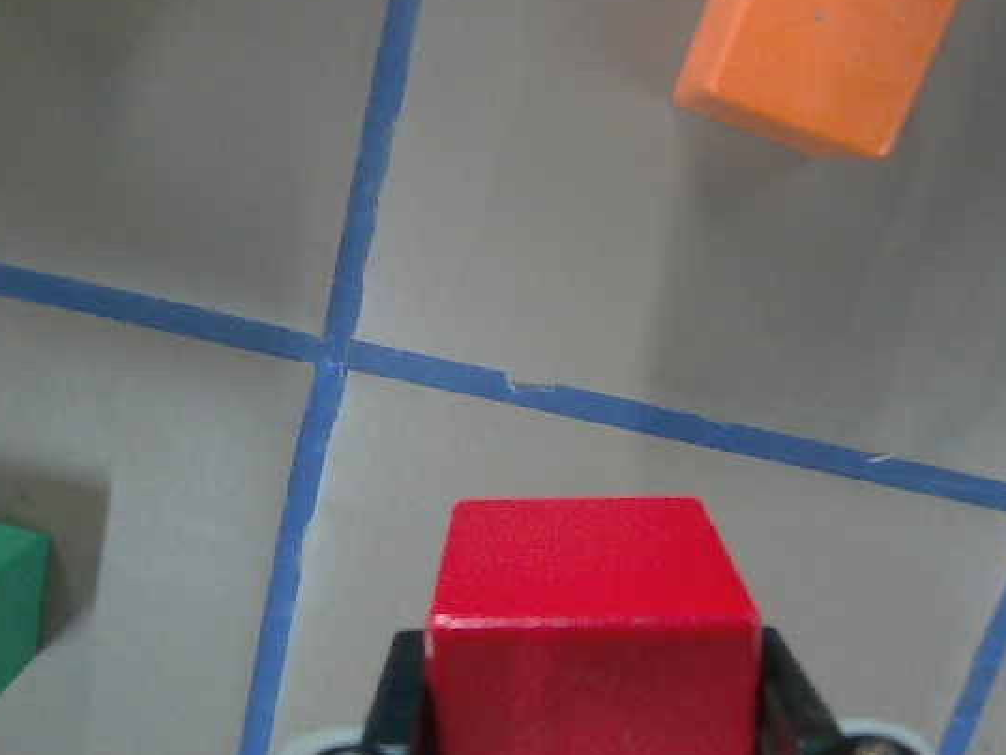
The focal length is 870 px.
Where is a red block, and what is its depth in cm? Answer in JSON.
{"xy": [596, 624], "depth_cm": 12.7}
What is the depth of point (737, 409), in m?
0.283
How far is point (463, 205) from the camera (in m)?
0.266
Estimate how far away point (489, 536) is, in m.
0.156
